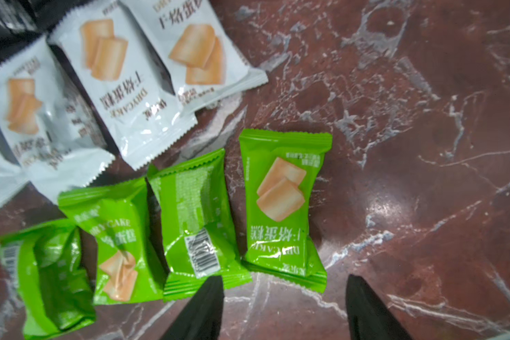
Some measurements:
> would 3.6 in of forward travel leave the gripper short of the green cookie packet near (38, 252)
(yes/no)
No
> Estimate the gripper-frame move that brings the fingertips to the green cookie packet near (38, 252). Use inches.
Left by 5.9 in, down by 1.0 in and forward by 1.5 in
